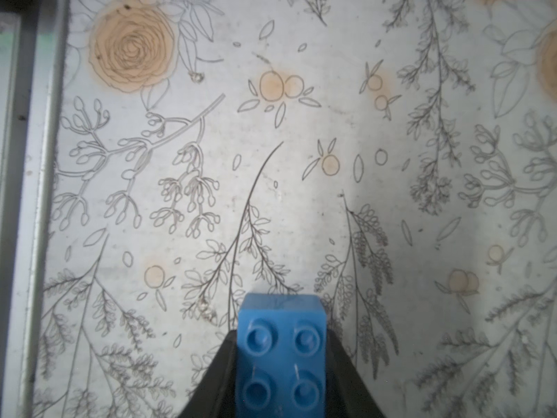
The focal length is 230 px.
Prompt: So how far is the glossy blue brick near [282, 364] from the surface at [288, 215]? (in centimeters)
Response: 5.3

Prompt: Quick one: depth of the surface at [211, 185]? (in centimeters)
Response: 10.5

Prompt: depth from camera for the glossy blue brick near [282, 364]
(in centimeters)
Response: 8.0

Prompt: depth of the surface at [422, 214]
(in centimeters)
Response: 10.4

